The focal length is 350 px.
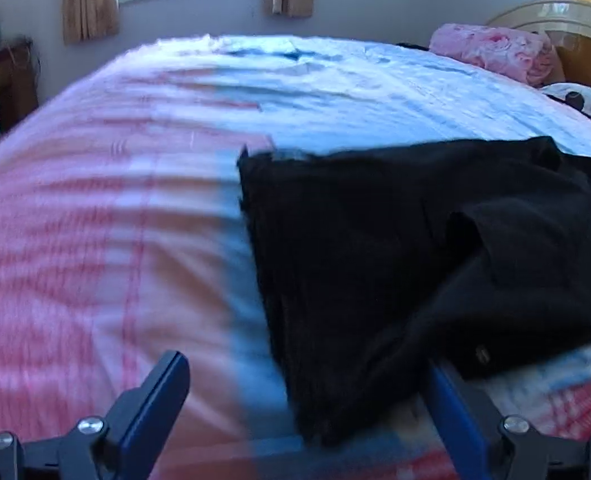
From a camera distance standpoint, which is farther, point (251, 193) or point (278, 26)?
point (278, 26)

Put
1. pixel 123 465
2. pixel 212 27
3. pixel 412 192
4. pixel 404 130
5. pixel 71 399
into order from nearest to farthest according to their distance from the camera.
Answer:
pixel 123 465, pixel 71 399, pixel 412 192, pixel 404 130, pixel 212 27

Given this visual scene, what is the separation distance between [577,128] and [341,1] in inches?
75.98

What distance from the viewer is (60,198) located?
7.72 inches

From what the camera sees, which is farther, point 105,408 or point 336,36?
point 336,36

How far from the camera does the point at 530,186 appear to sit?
231mm

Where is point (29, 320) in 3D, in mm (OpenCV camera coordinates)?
(-134, 37, 131)

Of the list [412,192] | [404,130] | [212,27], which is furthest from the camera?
[212,27]

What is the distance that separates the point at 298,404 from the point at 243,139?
23.2cm

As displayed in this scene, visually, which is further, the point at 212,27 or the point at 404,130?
the point at 212,27

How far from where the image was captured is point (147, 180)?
0.220 metres

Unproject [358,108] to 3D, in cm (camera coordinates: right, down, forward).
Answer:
(7.9, -16.8, 41.3)

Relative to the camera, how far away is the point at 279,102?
40.0cm

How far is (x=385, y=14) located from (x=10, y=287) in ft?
8.680

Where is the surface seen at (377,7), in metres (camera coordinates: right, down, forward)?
(0.567, -1.666, 2.001)

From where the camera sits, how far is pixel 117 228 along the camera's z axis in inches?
7.25

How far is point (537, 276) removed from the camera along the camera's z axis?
0.141 m

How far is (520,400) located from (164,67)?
0.585 m

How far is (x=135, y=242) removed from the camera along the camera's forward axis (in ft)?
0.588

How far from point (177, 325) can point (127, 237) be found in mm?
66

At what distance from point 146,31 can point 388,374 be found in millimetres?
2382

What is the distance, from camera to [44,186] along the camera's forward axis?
20.4cm

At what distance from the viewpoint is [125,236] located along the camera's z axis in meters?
0.181
